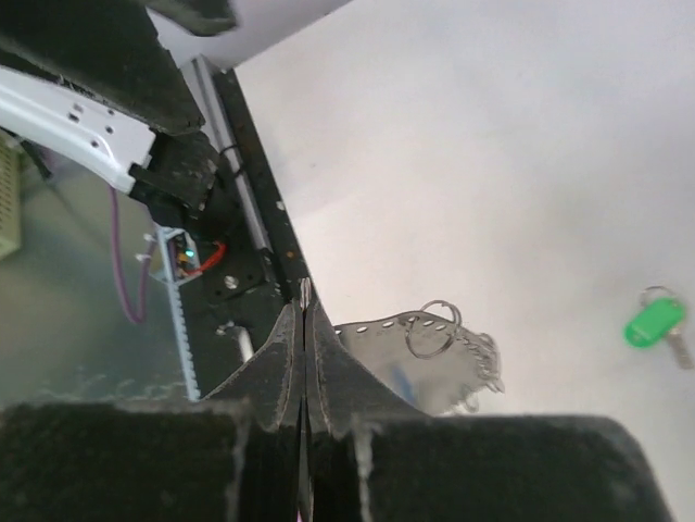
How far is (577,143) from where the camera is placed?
18.59 inches

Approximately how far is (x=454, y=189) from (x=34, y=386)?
0.538 metres

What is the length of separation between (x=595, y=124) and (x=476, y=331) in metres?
0.238

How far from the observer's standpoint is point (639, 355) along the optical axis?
0.386m

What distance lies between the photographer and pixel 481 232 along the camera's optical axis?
462 millimetres

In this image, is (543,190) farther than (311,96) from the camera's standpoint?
No

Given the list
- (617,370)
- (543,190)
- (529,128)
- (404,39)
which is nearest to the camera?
(617,370)

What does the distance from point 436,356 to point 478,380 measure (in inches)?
1.68

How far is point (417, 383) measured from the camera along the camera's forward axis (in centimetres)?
43.5

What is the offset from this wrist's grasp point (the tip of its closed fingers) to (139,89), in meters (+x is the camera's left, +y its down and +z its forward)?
(0.056, -0.075, 0.003)

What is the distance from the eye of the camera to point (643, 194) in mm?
435

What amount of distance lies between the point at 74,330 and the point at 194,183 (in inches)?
10.81

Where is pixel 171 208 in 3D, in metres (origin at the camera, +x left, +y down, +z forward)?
(0.169, -0.050, 0.434)

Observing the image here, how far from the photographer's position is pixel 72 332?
55.0 centimetres

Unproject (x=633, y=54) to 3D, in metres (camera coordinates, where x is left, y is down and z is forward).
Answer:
(-0.287, -0.208, 0.493)

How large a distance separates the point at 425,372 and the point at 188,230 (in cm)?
28.1

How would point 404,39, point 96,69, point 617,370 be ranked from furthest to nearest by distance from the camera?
point 404,39
point 617,370
point 96,69

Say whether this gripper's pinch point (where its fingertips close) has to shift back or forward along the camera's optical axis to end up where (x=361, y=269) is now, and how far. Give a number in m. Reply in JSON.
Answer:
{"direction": "forward", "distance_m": 0.334}

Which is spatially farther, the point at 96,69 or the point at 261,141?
the point at 261,141

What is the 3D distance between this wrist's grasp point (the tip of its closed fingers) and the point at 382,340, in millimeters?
312

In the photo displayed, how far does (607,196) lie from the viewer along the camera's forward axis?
44.4 cm

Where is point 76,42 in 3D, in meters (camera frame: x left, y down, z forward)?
(0.090, -0.072, 0.147)

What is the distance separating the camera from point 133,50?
157 millimetres

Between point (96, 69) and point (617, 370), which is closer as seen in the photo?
point (96, 69)

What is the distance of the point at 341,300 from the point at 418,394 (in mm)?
116

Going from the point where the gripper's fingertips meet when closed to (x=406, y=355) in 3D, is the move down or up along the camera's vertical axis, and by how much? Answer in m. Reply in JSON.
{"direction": "down", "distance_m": 0.071}

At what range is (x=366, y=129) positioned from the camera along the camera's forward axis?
552mm
